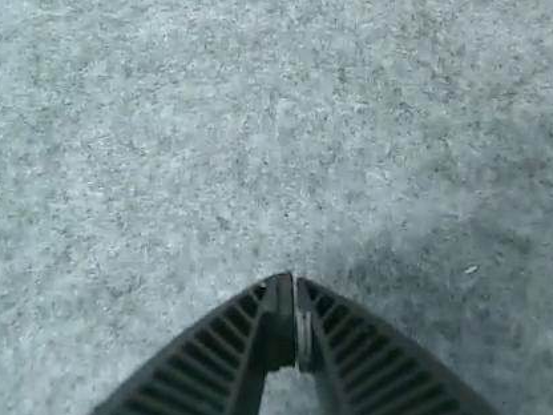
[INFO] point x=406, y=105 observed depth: 193 mm
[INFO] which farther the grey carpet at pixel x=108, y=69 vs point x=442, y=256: The grey carpet at pixel x=108, y=69
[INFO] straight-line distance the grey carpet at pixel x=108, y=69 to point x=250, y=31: 51 mm
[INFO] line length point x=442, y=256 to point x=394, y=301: 20 mm
